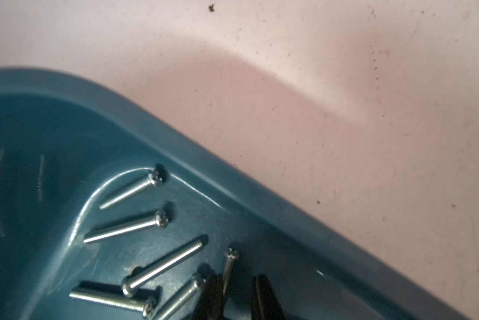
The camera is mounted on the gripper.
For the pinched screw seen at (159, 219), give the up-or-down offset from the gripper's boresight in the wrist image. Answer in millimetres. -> A correction of 23 millimetres up.
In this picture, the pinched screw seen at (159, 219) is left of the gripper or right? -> The answer is left.
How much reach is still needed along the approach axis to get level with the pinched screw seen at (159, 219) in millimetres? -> I'd say 17 millimetres.
